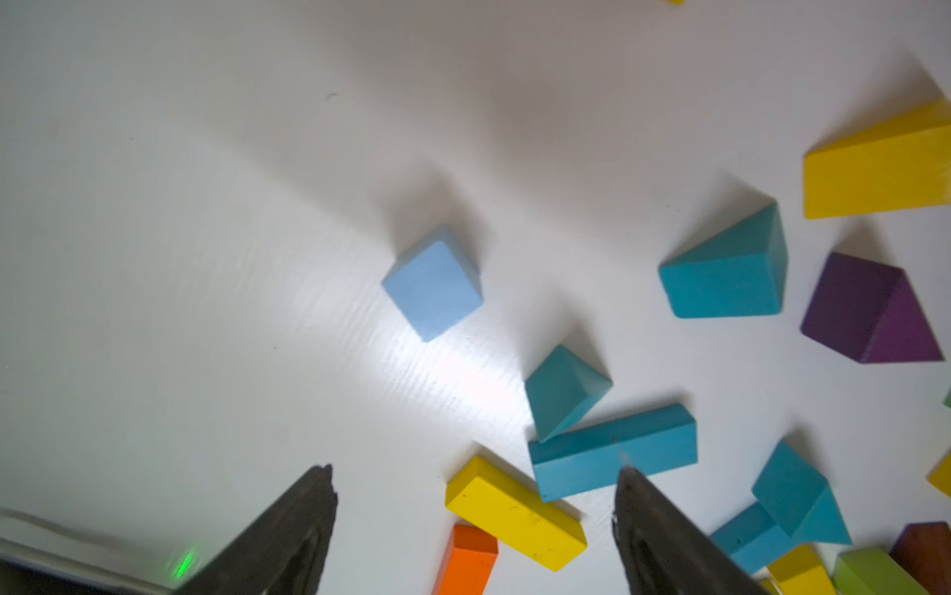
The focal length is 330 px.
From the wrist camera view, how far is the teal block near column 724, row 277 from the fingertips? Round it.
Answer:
5 in
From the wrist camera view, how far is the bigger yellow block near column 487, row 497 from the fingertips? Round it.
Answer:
4 in
